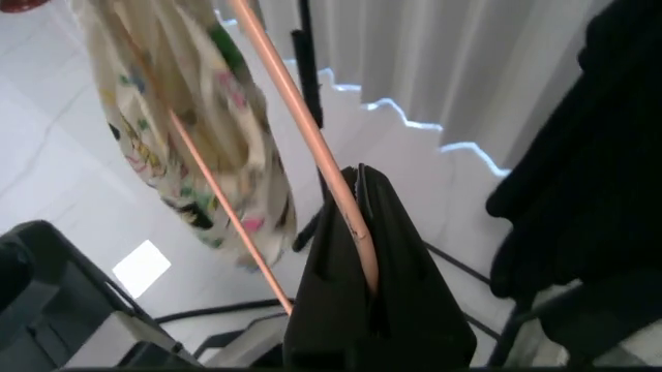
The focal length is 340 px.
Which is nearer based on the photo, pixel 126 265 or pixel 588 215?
pixel 588 215

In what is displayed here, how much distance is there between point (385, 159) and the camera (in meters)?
1.387

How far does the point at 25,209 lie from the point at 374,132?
4.903ft

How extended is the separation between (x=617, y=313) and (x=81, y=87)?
2218 mm

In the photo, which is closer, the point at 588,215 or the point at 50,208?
the point at 588,215

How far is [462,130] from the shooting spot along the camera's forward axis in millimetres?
1373

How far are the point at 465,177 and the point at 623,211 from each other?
0.891 m

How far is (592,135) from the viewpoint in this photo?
48.2 centimetres

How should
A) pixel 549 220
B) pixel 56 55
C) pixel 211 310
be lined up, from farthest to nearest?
pixel 56 55 → pixel 211 310 → pixel 549 220

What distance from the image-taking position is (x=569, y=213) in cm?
53.7

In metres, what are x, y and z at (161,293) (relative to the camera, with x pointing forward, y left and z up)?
(1.157, 0.577, -0.375)

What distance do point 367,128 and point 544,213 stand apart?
96.2 centimetres

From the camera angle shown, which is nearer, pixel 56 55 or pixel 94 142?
pixel 94 142

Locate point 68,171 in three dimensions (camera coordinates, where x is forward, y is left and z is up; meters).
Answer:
(1.457, 1.137, 0.066)

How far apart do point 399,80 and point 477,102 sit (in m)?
0.357

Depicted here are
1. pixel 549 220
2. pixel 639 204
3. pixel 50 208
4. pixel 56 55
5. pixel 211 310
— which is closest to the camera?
pixel 639 204

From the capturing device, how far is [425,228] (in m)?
1.218

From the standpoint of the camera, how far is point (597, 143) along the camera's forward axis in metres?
0.472

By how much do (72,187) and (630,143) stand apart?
1770mm

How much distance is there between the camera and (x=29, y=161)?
4.935ft

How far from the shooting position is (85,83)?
1746 mm

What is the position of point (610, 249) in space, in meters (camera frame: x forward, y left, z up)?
(0.454, -0.387, -0.087)

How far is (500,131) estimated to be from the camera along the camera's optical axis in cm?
128.1
